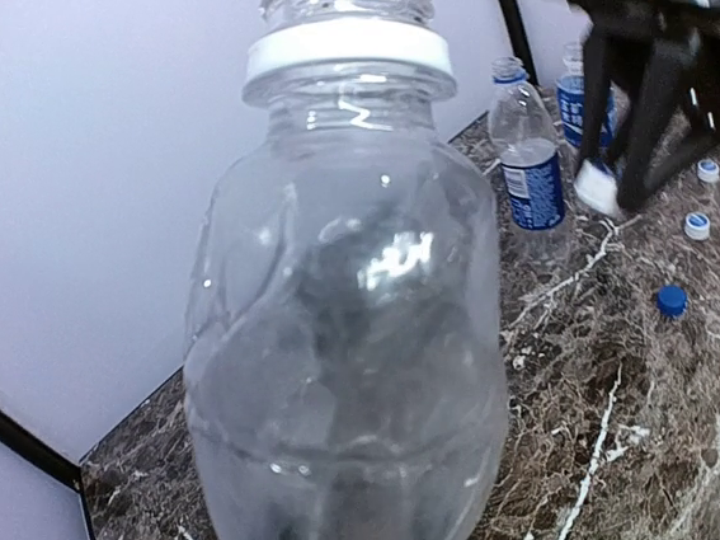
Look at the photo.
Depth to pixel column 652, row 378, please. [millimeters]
315 millimeters
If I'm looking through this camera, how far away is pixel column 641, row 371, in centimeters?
32.4 centimeters
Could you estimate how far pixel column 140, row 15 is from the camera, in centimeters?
44.0 centimeters
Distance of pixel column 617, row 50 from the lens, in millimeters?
171 millimeters
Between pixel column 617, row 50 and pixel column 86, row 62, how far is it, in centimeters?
54.5 centimeters
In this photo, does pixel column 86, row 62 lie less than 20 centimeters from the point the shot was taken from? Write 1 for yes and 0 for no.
0
